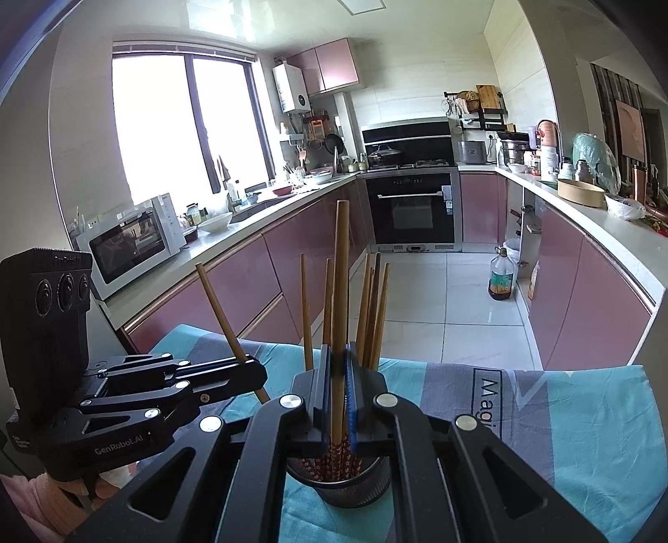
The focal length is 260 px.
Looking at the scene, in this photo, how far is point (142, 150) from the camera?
1009 mm

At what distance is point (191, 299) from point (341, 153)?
89.36 inches

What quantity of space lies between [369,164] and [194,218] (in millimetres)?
1698

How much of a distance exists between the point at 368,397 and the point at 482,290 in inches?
71.20

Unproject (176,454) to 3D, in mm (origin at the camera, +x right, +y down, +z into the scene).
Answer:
(-43, 45, 48)

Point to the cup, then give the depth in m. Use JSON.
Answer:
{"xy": [339, 480], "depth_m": 0.139}

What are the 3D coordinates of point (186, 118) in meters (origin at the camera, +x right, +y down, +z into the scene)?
(-1.025, -1.171, 1.249)

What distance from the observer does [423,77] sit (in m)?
1.75

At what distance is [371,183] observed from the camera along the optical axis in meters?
2.09

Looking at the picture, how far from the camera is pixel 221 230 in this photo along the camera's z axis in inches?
42.91

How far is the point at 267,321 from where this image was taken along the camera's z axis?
1.13 metres

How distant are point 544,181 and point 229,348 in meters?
1.56

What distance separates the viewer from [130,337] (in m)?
0.54

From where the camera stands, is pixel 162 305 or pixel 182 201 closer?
pixel 162 305

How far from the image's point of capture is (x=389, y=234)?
229.8 centimetres

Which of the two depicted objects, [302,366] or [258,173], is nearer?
[302,366]

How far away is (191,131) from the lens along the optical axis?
1311 mm

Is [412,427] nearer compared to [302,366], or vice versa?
[412,427]
